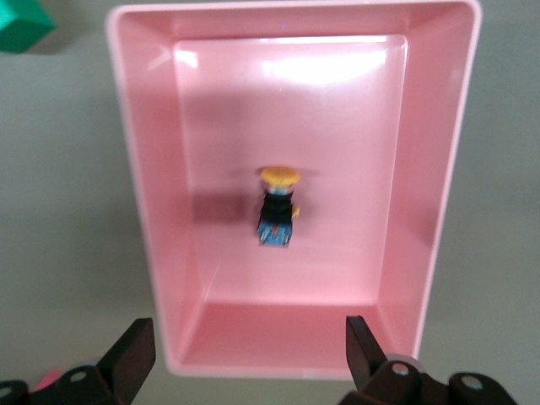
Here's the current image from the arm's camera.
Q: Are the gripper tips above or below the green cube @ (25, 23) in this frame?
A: Below.
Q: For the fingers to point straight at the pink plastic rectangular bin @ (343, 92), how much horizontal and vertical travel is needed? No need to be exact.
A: 3 inches to the right, 6 inches up.
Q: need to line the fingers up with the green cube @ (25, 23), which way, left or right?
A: Left.
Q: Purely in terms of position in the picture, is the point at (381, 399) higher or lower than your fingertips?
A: Lower.
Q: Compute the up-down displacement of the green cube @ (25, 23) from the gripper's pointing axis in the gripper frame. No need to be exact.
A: 8 inches up.
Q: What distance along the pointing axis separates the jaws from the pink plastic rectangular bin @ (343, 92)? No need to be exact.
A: 7 inches.
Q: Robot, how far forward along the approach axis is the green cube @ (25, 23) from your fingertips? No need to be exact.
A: 6 inches.
